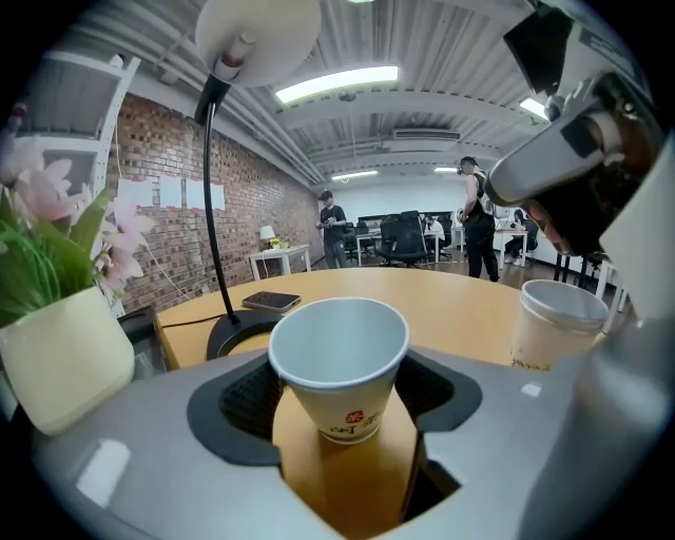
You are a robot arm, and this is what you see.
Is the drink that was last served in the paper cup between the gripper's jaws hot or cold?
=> The photo can't tell me what was last served in that cup or how warm it was.
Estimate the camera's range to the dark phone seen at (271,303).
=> ~0.33 m
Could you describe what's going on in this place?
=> A gripper is positioned around a paper cup at a round wooden table, with a lamp, a potted plant and more cups nearby. Behind it is an office-like room with a brick wall, desks and chairs, where a couple of people are standing under bright ceiling lights.
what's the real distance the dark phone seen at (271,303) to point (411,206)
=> ~5.12 m
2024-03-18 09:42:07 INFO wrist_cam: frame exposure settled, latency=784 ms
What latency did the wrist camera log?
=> 784 ms
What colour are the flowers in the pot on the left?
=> Pale pink
